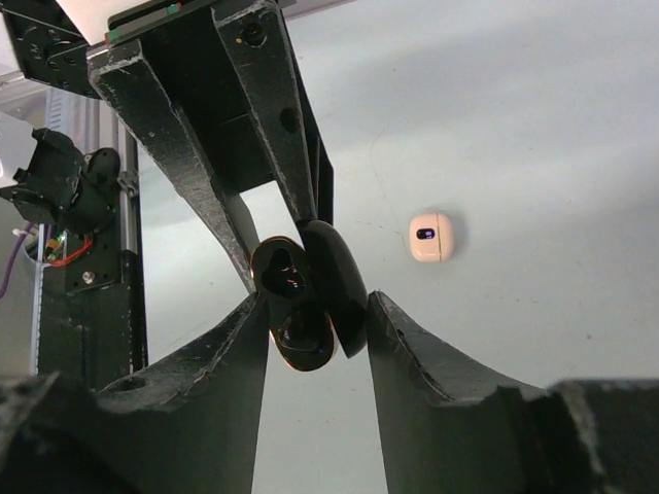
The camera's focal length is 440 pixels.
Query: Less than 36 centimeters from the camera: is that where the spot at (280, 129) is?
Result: Yes.
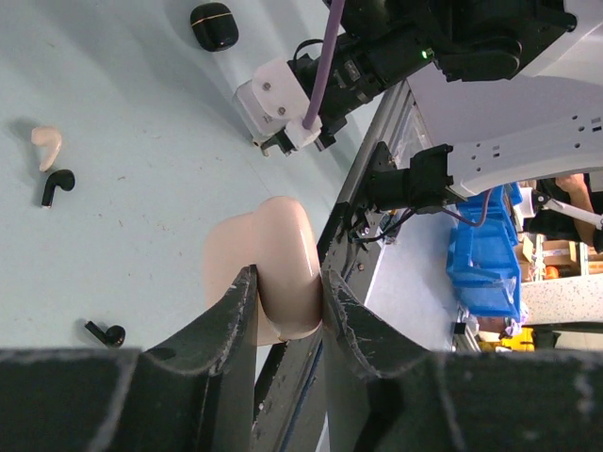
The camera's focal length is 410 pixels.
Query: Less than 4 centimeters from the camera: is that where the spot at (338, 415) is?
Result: No.
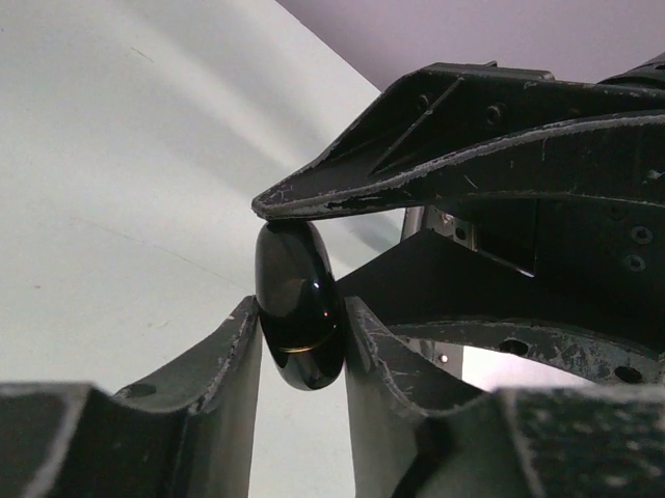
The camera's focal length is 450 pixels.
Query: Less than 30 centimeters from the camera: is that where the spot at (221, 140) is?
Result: No.
